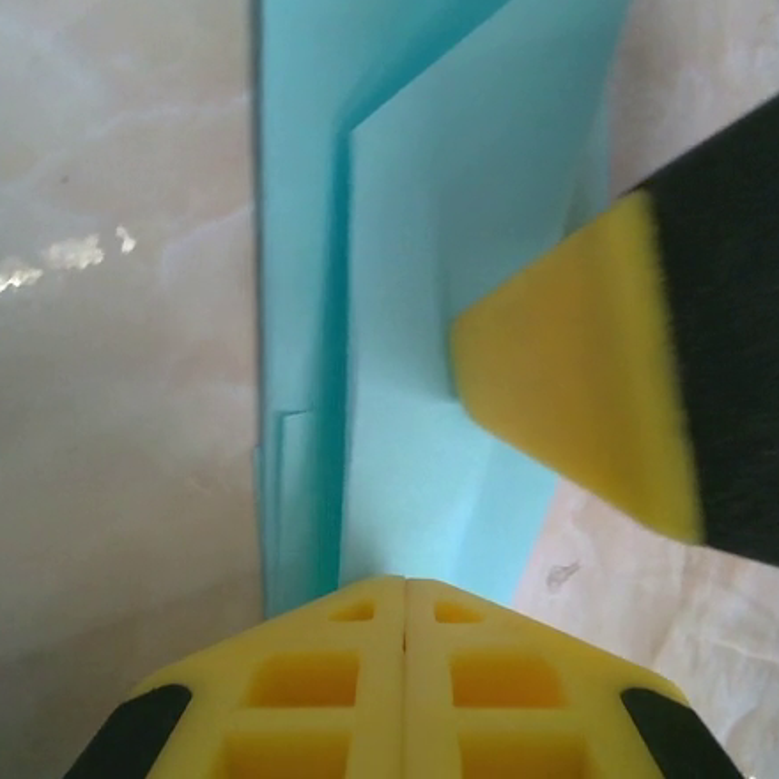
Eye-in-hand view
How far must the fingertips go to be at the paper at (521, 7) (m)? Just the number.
0.105
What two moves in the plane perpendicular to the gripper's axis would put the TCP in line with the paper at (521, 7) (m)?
0.020 right, 0.074 up
